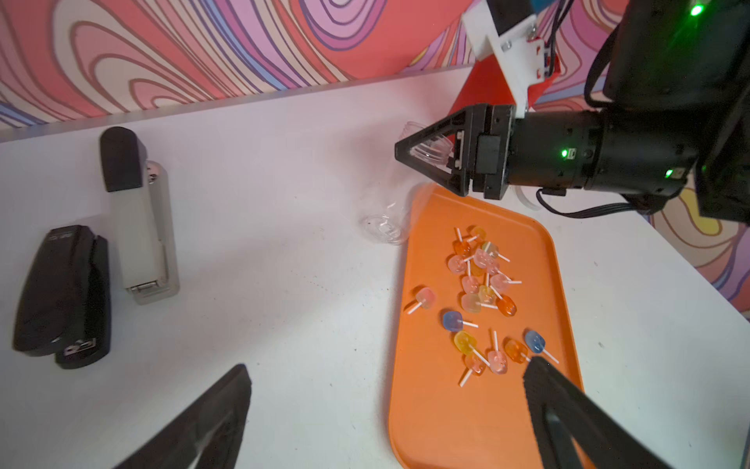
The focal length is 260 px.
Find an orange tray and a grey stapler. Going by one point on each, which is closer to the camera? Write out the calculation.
Orange tray: at (466, 418), depth ≈ 25.6 cm
Grey stapler: at (140, 243), depth ≈ 21.8 cm
Comparison: 21.8 < 25.6
Answer: grey stapler
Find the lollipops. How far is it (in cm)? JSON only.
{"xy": [483, 293], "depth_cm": 32.2}
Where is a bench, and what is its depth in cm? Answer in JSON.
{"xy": [283, 264], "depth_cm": 28.3}
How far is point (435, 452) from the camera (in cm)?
23.7
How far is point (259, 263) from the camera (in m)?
0.277
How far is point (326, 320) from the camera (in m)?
0.268
